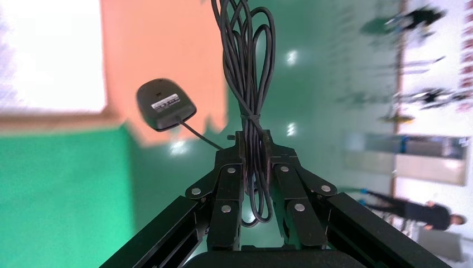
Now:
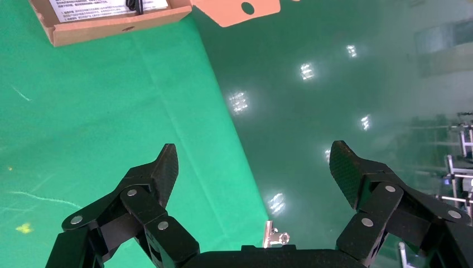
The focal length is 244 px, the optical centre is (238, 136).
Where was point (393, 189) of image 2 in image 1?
on the gripper
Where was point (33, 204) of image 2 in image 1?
out of view
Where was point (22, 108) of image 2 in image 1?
out of view
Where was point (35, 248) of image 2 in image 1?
out of view
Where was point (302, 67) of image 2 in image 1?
hidden
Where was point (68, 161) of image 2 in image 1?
out of view
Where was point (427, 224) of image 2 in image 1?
on the gripper
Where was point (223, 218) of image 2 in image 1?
out of view
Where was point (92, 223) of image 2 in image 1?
on the gripper
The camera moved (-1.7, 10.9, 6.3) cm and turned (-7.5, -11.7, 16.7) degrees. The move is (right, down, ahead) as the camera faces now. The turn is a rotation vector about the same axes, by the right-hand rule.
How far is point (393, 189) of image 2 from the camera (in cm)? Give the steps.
Match in image 1: it moves with the camera, so can't triangulate
Depth ≈ 9.7 cm
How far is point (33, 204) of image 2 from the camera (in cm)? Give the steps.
Match in image 1: out of view, so can't triangulate
Depth ≈ 28.0 cm
